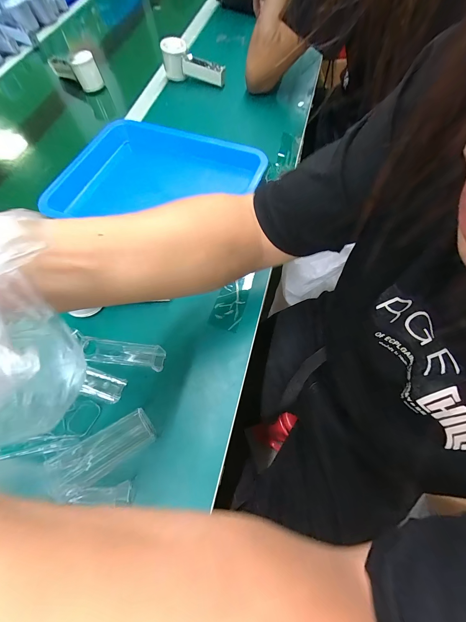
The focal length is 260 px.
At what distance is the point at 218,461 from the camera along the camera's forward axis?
30.1cm

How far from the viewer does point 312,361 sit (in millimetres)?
442

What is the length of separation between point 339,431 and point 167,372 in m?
0.298

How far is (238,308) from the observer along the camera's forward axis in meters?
0.380

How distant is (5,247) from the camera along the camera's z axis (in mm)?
129

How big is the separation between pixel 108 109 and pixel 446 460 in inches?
41.28

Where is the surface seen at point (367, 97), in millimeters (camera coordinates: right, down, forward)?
(373, -588, 704)

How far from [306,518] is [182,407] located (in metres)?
0.239

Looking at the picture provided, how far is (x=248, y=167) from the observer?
1.644 feet

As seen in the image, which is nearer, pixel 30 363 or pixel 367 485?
pixel 30 363

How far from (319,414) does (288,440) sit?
0.276ft

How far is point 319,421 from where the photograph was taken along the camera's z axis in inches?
17.23

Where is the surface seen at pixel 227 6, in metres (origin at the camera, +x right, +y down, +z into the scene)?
(-0.014, -0.960, 0.824)

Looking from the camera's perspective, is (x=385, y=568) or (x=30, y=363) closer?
(x=30, y=363)

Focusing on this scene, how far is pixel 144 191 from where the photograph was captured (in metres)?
0.586

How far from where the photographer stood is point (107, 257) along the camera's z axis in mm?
178

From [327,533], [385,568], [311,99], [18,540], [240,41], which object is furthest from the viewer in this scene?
[240,41]

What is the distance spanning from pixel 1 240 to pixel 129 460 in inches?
10.60

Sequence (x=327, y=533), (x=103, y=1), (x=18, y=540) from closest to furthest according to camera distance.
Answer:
1. (x=18, y=540)
2. (x=327, y=533)
3. (x=103, y=1)

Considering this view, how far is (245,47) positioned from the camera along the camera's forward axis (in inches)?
31.53

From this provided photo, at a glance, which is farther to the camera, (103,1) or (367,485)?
(103,1)

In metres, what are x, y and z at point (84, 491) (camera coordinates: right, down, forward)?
(-0.153, 0.187, 0.277)

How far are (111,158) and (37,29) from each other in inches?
28.76
